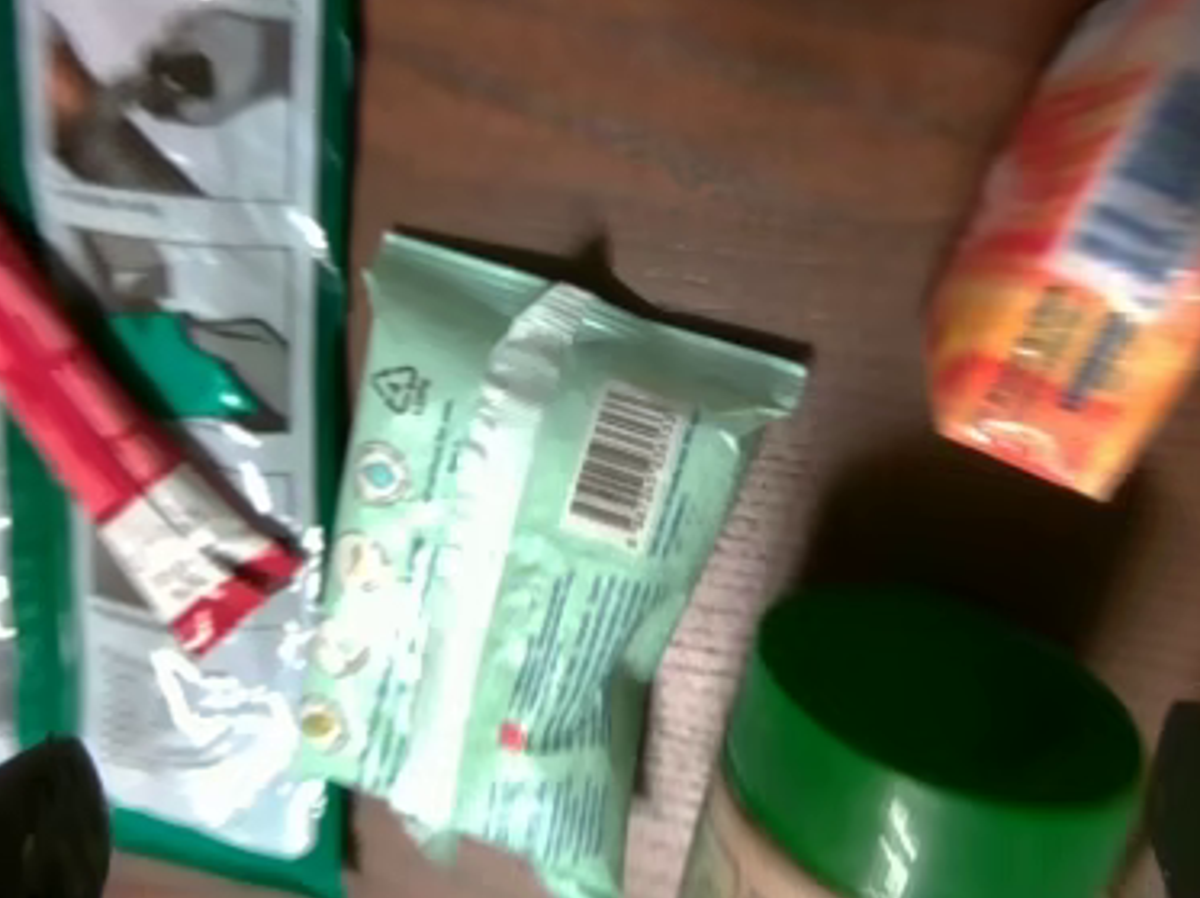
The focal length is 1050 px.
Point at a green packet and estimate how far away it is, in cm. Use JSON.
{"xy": [558, 420], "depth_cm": 19.0}
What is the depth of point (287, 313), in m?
0.21
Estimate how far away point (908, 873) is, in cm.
15.2
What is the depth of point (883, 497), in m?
0.20
